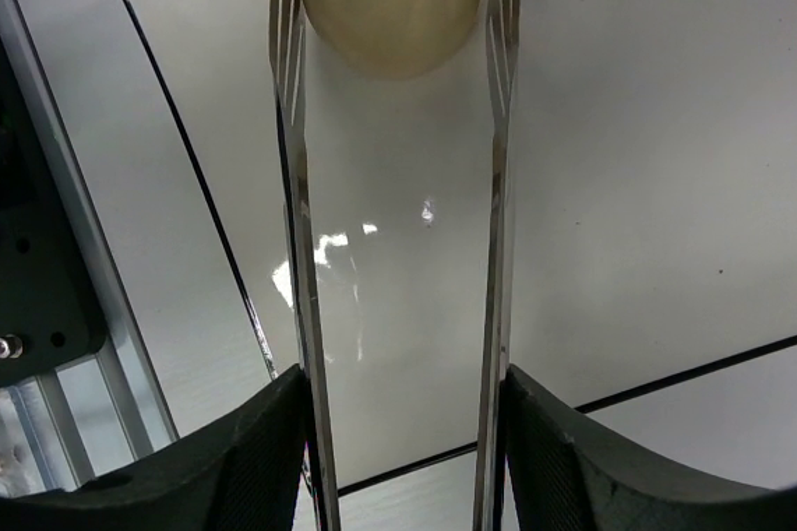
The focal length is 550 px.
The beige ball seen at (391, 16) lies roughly 11 centimeters from the fingertips.
